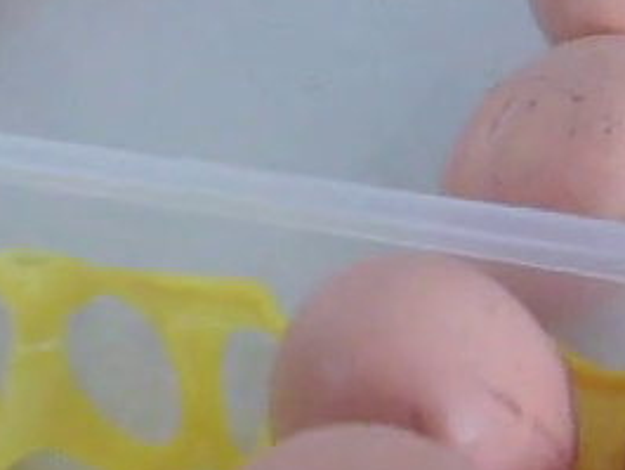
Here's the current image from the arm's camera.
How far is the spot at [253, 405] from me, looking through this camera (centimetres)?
20.5
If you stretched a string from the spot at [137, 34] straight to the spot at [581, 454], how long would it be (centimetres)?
17.4
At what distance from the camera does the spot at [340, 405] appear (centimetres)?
14.5
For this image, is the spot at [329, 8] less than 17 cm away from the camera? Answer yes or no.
no
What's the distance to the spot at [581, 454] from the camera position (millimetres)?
162
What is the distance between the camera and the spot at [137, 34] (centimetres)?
29.3
